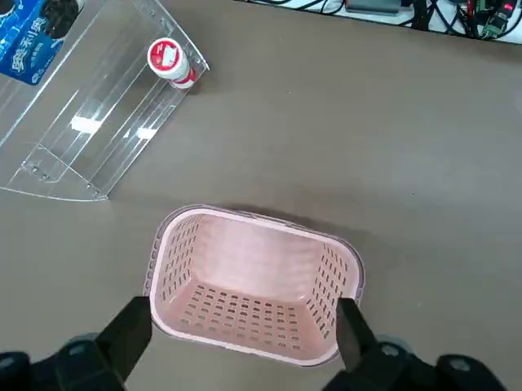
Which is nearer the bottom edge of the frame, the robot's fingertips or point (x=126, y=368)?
point (x=126, y=368)
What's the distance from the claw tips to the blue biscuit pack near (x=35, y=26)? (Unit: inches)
15.0
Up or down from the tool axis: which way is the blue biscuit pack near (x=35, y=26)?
up
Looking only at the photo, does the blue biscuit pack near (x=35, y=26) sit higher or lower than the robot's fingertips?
higher
